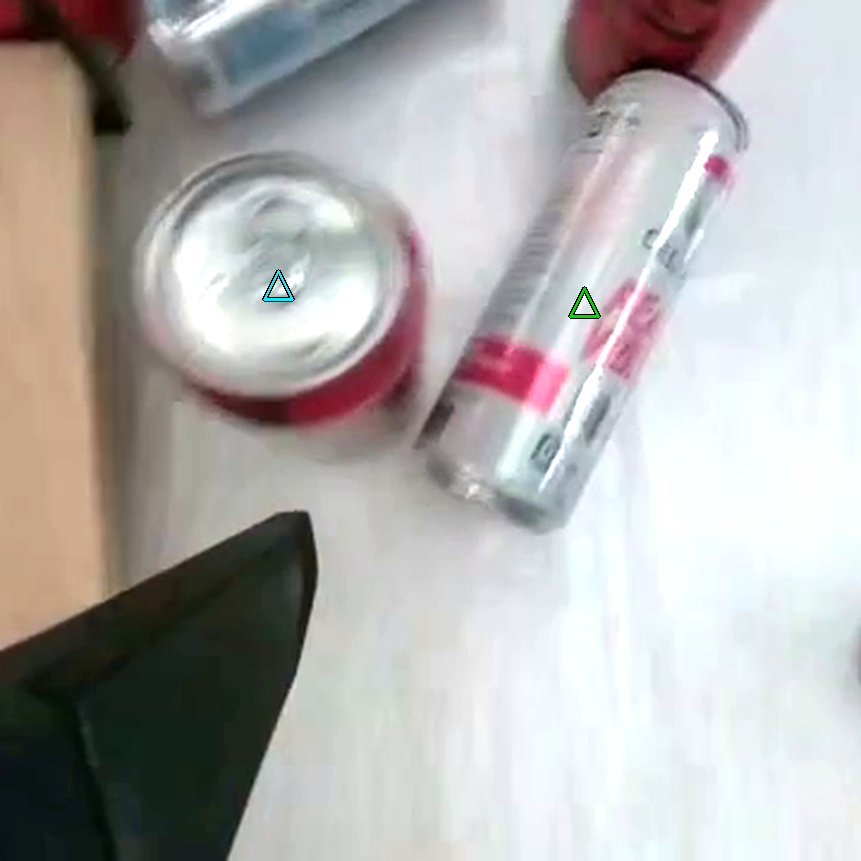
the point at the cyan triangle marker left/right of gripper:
Left
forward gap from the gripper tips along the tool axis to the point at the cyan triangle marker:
7.0 cm
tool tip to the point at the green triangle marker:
14.4 cm
